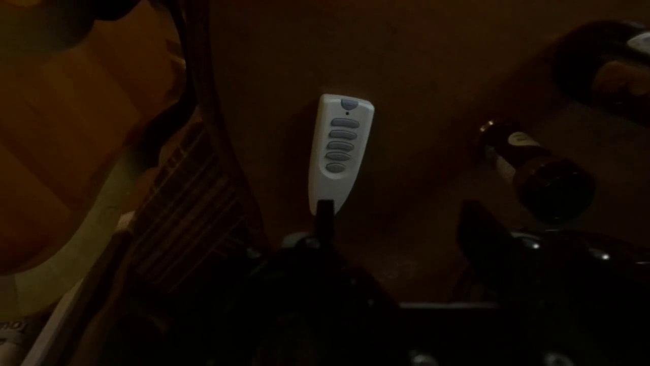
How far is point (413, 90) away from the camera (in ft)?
1.154

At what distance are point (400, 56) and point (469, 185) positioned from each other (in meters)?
0.174

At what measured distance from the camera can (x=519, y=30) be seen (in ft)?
1.101

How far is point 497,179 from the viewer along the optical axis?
42.0 centimetres

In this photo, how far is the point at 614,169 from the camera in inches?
16.95

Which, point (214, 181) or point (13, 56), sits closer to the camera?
point (13, 56)

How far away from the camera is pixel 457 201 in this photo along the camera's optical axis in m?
0.432

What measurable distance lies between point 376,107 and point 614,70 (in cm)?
19.0

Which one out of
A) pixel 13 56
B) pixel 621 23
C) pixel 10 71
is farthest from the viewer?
pixel 10 71

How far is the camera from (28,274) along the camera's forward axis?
0.900ft

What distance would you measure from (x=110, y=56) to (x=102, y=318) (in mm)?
673

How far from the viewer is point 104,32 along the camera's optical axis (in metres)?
0.956

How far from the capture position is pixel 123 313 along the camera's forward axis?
30.50 inches

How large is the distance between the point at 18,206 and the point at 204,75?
126.4 cm

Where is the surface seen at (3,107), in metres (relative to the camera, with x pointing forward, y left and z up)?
(1.026, 0.890, 0.211)

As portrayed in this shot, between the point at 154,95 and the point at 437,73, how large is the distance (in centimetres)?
94.4

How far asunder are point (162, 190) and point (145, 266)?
21.0cm

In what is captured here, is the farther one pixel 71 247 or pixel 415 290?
pixel 415 290

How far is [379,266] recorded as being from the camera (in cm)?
47.5

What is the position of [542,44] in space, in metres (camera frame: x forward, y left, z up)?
(0.345, -0.198, 0.130)

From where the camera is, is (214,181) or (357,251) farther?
(214,181)

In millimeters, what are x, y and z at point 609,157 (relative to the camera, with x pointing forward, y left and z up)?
(421, -318, 30)

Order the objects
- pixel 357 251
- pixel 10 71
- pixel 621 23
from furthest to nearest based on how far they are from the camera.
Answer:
pixel 10 71, pixel 357 251, pixel 621 23
